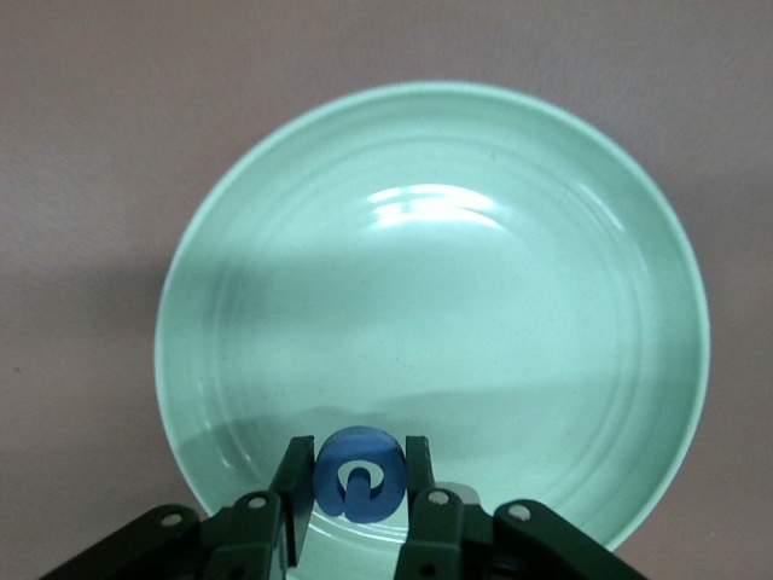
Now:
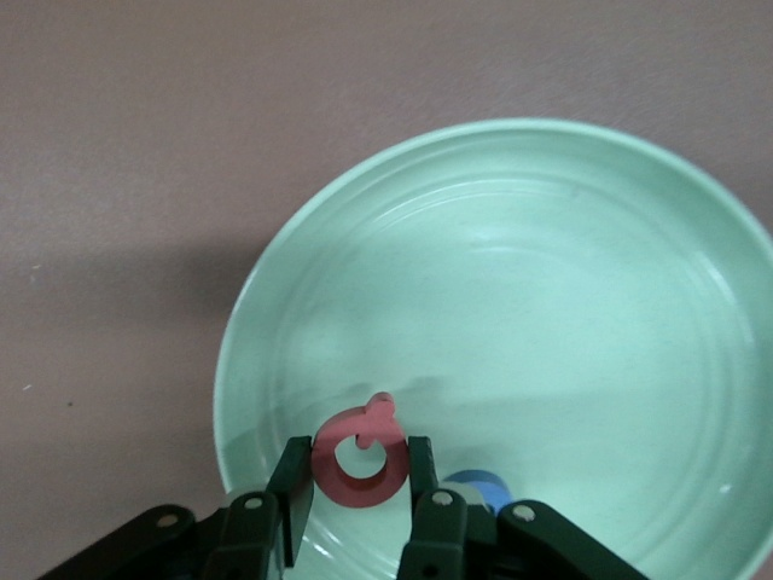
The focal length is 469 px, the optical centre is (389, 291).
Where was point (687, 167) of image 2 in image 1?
[586, 127]
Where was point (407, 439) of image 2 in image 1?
on the gripper
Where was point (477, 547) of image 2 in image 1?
on the gripper
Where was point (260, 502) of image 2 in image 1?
on the gripper
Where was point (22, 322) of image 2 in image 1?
out of view
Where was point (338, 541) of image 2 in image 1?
hidden
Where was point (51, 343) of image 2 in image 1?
out of view
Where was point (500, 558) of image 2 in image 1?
on the gripper
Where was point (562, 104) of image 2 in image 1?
[480, 75]
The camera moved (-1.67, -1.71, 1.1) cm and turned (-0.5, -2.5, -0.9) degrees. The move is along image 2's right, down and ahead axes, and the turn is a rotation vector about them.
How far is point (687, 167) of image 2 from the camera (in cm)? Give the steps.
In image 1: (586, 127)
Lens distortion: small
Without the rotation = (586, 127) rotated by (0.5, 2.5, 0.9) degrees = (614, 122)
Disparity in x = 614 − 687 = -73 px
Pixels from centre = 614 − 389 = 225 px
Depth = (focal length × move right − pixels from centre × move ahead) ÷ disparity = (469 × (-1.67) − 225 × 1.1) ÷ (-73) = (-783.23 − 247.5) ÷ (-73) = -1030.73 ÷ (-73) = 14.1 cm
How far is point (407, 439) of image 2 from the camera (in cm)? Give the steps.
In image 1: it moves with the camera, so can't triangulate
Estimated depth ≈ 15.4 cm
